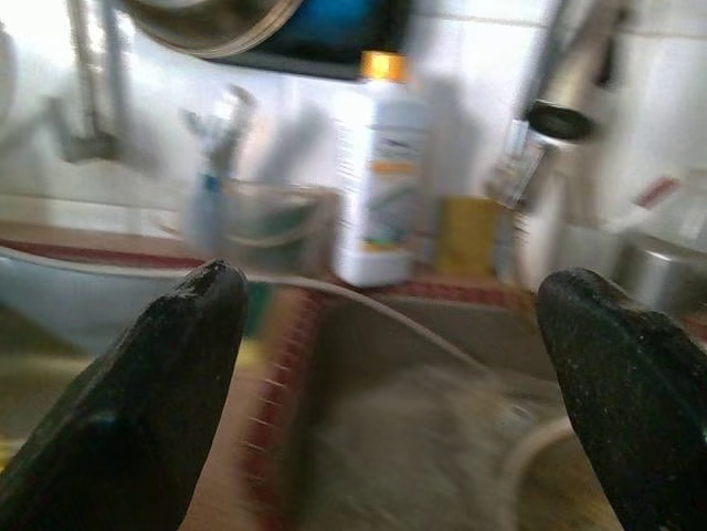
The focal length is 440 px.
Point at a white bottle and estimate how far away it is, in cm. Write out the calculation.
Position in the image: (381, 121)
Endpoints: (381, 285), (383, 52)
Size in the image = sqrt((383 - 381)^2 + (285 - 52)^2) = 233 px
Actual size ≈ 22.5 cm
Depth = focal length * actual size / size in the image = 440 * 22.5 / 233 = 42.5 cm
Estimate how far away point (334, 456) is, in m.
0.358
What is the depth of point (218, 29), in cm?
42.9
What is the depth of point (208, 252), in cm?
48.7
